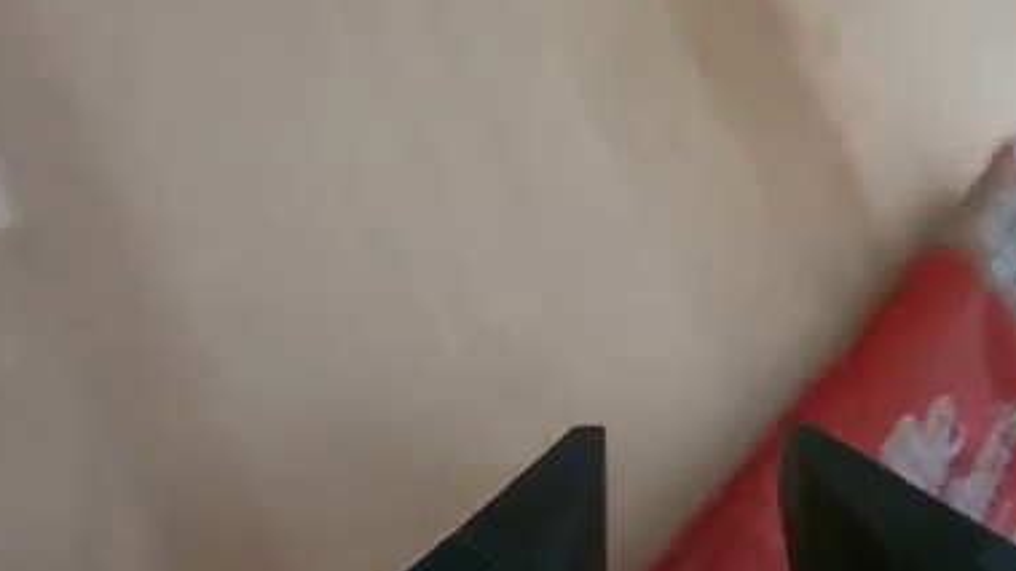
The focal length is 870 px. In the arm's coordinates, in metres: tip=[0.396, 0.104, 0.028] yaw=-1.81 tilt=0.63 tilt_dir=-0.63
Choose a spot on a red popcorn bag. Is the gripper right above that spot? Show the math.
Red popcorn bag: at (1011, 392)
Where the gripper would land: (622, 465)
Error right in the image ≈ 0.069 m
Error up in the image ≈ 0.013 m
Image right, in the arm's axes = (cos(yaw), sin(yaw)) = (cos(-1.81), sin(-1.81)) = (-0.237, -0.972)
Image up, in the arm's axes = (-sin(yaw), cos(yaw)) = (0.972, -0.237)
Move = error right · image right + error up · image up = 0.069 · (-0.237, -0.972) + 0.013 · (0.972, -0.237) = (-0.004, -0.070) m
Goal = tip + move = (0.396, 0.104) + (-0.004, -0.070) = (0.392, 0.034) m
Length of the move = √((-0.004)² + (-0.070)²) = 0.070 m
Lined up (within 0.02 m)? 0.070 ≥ 0.02, so no
